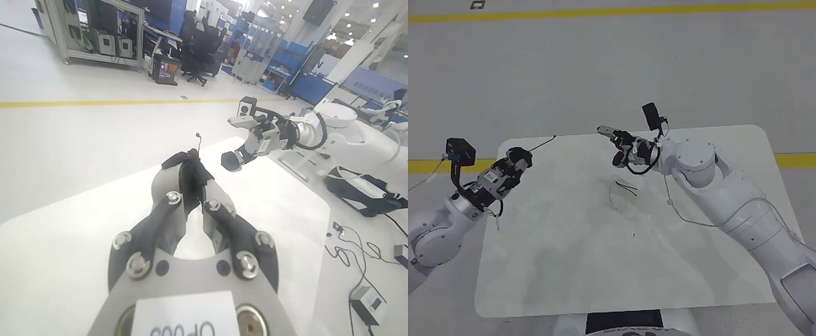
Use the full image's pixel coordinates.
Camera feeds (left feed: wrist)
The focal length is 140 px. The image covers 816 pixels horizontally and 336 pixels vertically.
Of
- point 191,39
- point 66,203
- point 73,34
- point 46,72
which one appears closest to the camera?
point 66,203

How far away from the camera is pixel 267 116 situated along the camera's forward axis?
1.135ft

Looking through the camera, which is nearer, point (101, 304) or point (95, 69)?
point (101, 304)

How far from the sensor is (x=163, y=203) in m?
0.087

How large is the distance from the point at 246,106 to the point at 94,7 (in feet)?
10.915

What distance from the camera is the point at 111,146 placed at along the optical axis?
138.3 centimetres

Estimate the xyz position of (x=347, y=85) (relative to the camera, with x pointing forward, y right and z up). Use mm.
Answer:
(4387, 4655, 2510)

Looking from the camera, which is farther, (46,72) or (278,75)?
(278,75)

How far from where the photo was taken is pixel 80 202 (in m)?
0.366

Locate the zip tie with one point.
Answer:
[197,134]

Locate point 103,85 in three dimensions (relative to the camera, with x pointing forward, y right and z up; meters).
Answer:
(2.103, -1.376, 1.212)

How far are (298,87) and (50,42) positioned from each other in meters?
6.865

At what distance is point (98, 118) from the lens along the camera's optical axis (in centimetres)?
158.9

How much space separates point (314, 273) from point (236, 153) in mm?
440

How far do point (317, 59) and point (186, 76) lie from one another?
459.3 cm

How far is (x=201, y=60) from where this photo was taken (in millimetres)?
3330

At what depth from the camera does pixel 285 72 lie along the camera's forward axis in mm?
5012

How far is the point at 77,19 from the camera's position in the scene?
2024 mm
